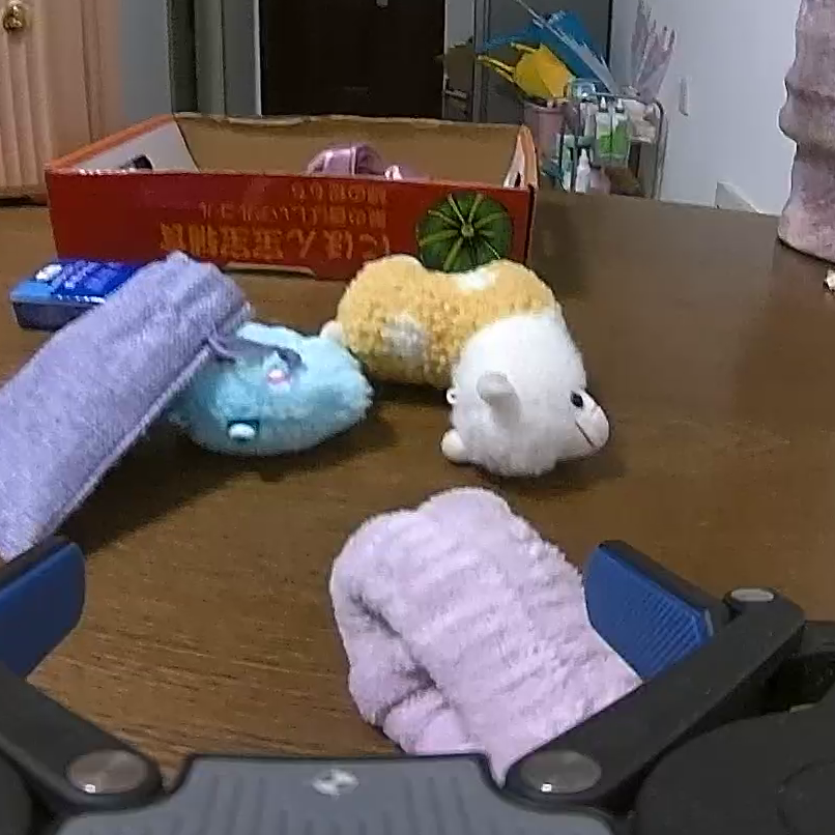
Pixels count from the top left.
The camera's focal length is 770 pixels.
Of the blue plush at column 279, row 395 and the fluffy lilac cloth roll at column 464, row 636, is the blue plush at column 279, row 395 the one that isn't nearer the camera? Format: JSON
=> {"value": "yes"}
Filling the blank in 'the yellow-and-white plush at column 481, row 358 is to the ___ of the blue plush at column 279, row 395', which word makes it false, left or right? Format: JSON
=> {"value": "left"}
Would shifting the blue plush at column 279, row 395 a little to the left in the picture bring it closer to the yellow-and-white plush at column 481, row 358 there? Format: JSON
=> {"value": "no"}
